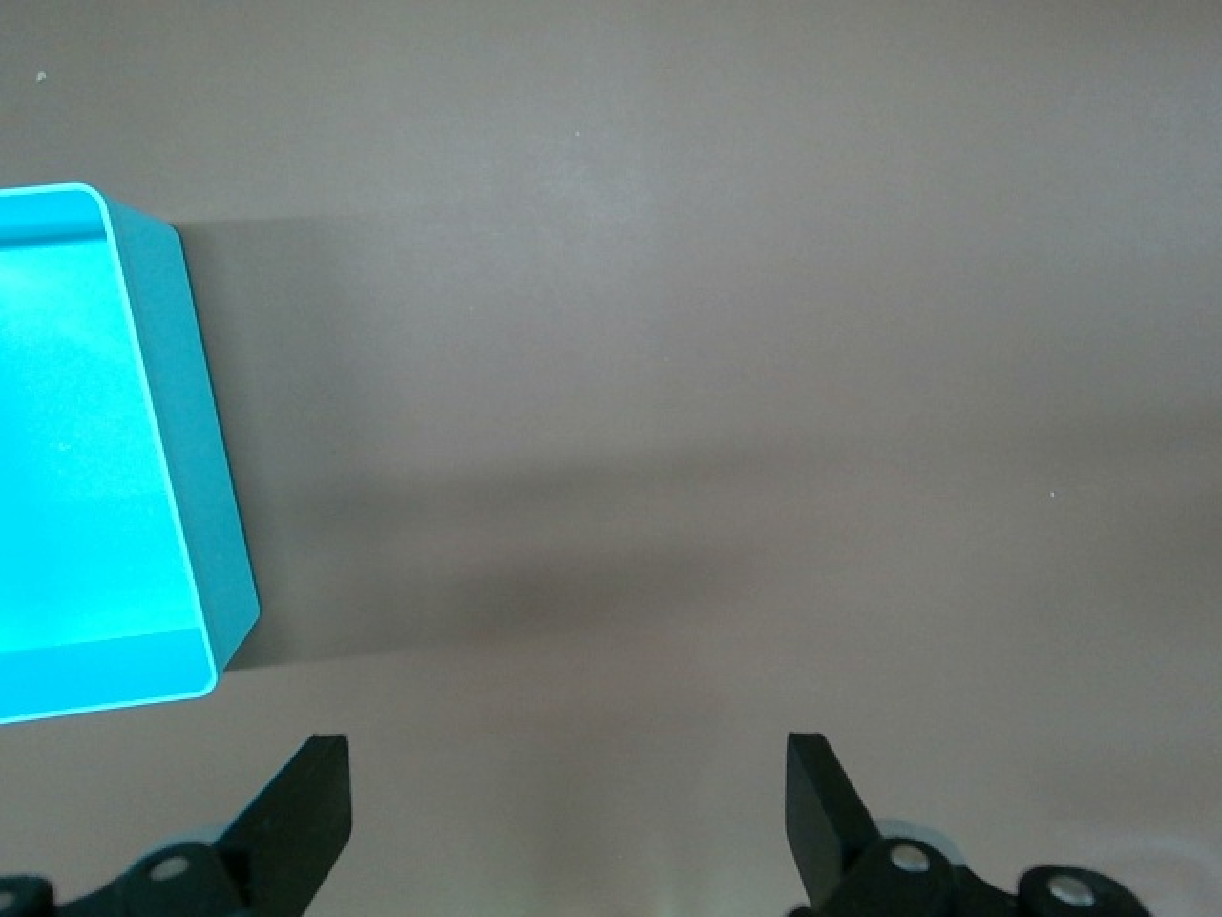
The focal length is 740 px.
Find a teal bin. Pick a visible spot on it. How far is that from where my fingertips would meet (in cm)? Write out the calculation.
Where the fingertips would meet: pixel (570, 746), depth ≈ 16.4 cm
Teal bin: pixel (128, 602), depth ≈ 56.9 cm
Ahead = object depth - fingertip depth = 56.9 - 16.4 = 40.5 cm
Right of the fingertips ≈ -36.8 cm
Down from the fingertips ≈ 4.3 cm
Straight-line distance = √(ahead² + right² + down²) = √(40.5² + (-36.8)² + 4.3²) = 54.9 cm
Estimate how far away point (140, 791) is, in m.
0.603
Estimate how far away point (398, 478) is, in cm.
56.5
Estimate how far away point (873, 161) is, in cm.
54.1
